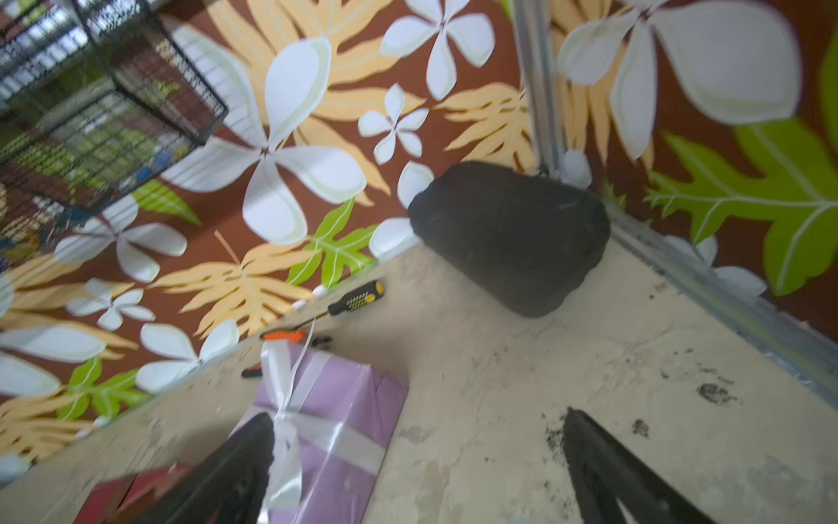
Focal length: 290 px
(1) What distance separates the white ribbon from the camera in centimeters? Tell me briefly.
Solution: That's 24.8 cm.
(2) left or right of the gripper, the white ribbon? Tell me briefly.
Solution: That's left.
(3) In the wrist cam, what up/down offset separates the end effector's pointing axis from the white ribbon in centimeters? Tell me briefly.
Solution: 15.2 cm down in the tool frame.
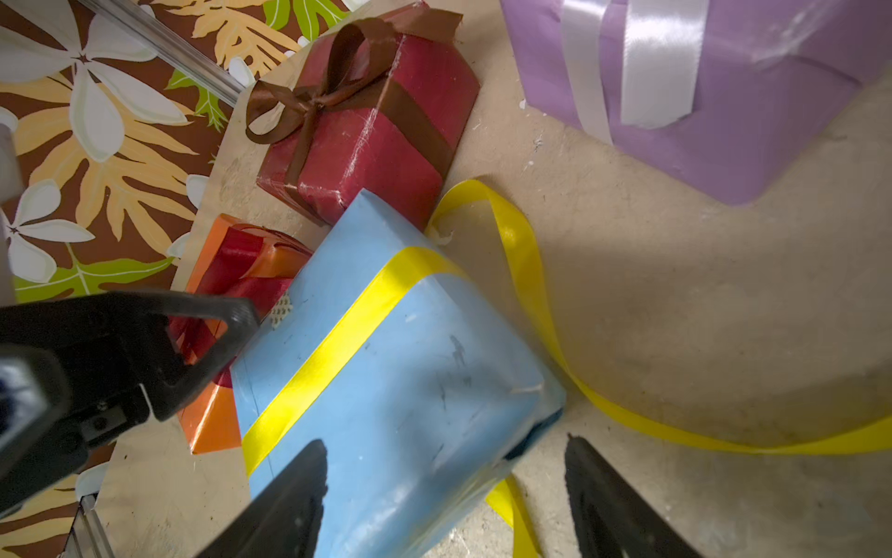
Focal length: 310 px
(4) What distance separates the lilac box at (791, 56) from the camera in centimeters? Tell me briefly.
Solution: That's 8.2 cm.
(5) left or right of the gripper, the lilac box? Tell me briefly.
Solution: That's right.
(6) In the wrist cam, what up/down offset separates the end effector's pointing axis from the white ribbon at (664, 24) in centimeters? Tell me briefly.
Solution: 11.0 cm up in the tool frame.
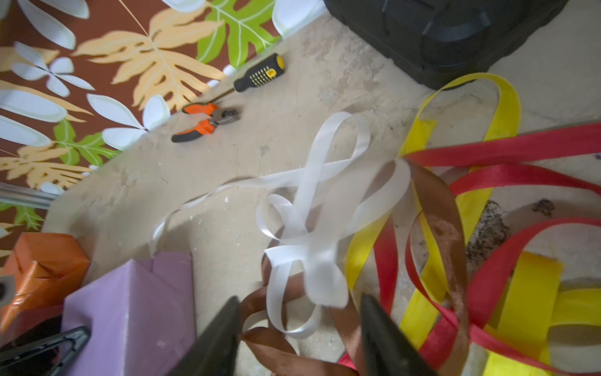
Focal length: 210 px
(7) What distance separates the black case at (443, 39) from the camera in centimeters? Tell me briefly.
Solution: That's 16.2 cm.
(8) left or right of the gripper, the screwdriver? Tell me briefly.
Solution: That's left.
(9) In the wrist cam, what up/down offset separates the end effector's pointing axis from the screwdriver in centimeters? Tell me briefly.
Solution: 9.4 cm up in the tool frame.
